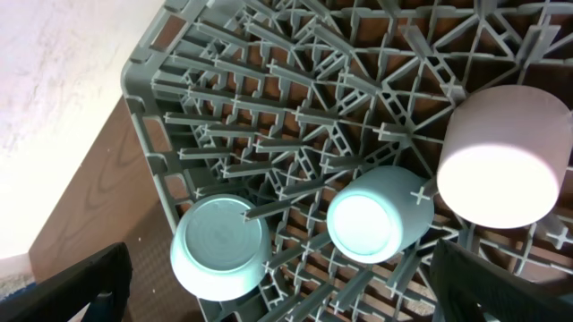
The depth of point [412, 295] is 277 mm.
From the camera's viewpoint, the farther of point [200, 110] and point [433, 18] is point [200, 110].
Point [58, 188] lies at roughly 772 mm from the camera.
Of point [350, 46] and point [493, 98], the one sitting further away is point [350, 46].
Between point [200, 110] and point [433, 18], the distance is 324 mm.
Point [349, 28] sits 312 mm from the camera.
